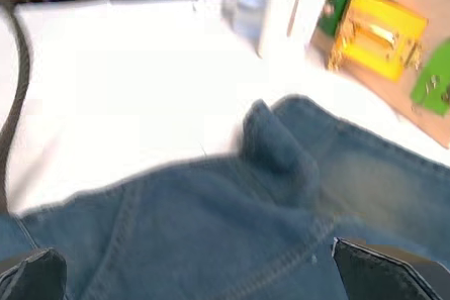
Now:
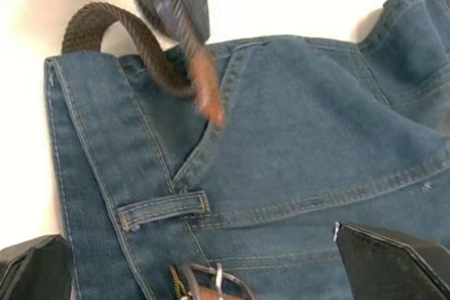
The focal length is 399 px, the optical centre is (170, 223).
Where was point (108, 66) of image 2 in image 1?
[9, 224]
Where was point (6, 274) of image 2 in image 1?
on the gripper
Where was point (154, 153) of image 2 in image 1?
hidden
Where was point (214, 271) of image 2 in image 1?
out of view
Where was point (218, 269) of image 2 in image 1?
out of view
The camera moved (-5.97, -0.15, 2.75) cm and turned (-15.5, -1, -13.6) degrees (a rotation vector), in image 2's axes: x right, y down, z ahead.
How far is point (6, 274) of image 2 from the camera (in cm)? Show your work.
In image 1: it moves with the camera, so can't triangulate
Estimated depth: about 6.9 cm
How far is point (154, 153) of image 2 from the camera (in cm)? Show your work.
In image 1: hidden, so can't triangulate
Estimated depth: about 22.7 cm
